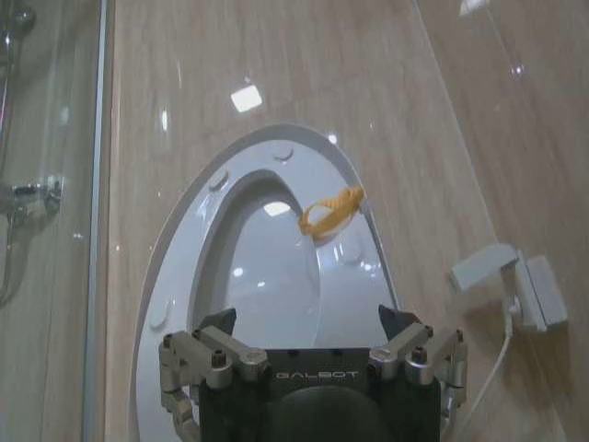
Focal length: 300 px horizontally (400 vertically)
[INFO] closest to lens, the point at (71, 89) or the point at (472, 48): The point at (472, 48).
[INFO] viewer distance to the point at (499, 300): 678 millimeters.
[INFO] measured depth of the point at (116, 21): 1211 millimeters.
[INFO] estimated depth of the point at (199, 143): 977 millimeters.
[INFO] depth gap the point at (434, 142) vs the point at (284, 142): 333 millimeters.
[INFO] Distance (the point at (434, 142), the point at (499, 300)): 371 millimeters.
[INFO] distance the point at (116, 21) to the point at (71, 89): 298 millimeters.
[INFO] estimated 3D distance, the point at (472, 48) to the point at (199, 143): 796 millimeters.
